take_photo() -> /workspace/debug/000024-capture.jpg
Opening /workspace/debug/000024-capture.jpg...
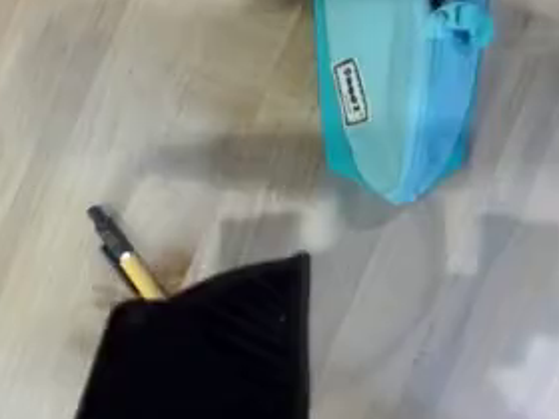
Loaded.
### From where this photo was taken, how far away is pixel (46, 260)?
41.5 cm

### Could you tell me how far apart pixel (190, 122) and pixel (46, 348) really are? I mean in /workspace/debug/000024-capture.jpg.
15.0 cm

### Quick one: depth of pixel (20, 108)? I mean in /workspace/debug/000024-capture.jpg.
41.8 cm

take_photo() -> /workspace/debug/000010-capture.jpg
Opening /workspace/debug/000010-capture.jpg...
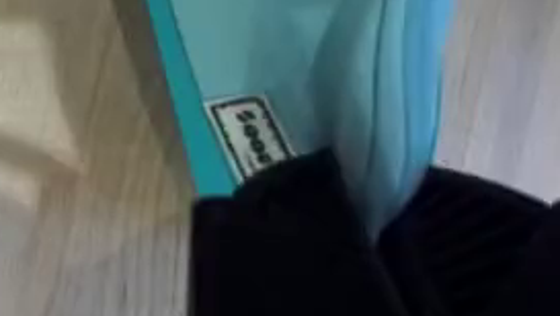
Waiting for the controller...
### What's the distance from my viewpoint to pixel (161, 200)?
24.7 cm

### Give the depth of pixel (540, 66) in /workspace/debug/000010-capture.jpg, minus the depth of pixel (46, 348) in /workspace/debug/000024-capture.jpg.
-12.5 cm

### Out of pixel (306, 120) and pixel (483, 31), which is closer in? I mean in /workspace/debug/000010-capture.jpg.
Pixel (306, 120)

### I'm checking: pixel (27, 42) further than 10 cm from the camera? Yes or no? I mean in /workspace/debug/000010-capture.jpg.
Yes

